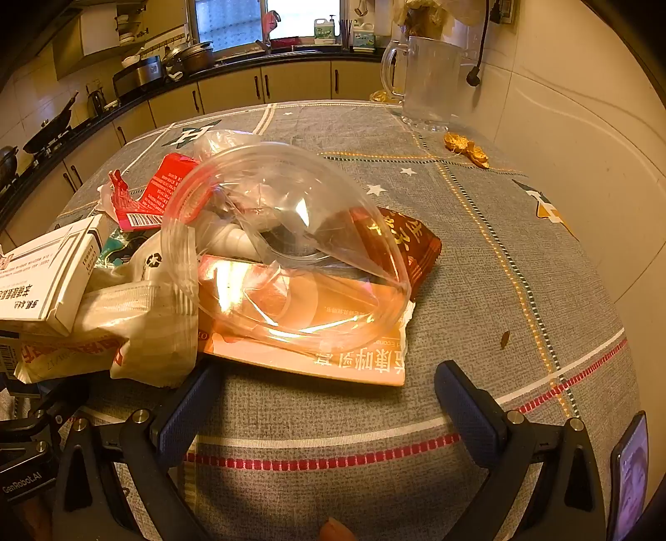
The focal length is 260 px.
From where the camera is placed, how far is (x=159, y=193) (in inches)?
4.91

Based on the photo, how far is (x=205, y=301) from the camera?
103 millimetres

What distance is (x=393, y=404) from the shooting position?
103 mm

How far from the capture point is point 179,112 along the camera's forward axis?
1046mm

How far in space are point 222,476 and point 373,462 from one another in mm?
66

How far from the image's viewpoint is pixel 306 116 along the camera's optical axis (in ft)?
1.06

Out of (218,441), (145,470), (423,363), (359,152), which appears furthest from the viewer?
(359,152)

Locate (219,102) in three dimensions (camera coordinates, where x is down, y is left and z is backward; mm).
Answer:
(-1034, 611, -1051)

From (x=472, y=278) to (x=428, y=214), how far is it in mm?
64

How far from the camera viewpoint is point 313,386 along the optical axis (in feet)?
0.36

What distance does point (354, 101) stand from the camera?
15.47 inches

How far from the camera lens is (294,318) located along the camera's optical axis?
10.2 centimetres

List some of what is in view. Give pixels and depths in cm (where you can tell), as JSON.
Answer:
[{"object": "white box", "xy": [46, 279]}, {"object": "orange flat box", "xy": [308, 345], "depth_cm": 9.7}, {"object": "brown snack bag", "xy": [408, 241], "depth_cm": 11.9}, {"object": "red packet", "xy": [153, 195], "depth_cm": 12.4}, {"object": "clear plastic dome lid", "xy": [287, 250]}, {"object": "phone", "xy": [628, 470]}]

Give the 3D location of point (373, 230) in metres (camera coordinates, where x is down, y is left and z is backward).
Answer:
(-0.028, -0.022, -0.121)

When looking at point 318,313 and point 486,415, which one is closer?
point 486,415

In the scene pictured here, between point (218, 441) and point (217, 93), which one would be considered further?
point (217, 93)

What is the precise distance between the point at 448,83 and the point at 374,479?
43.9cm

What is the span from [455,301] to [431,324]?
0.02 meters
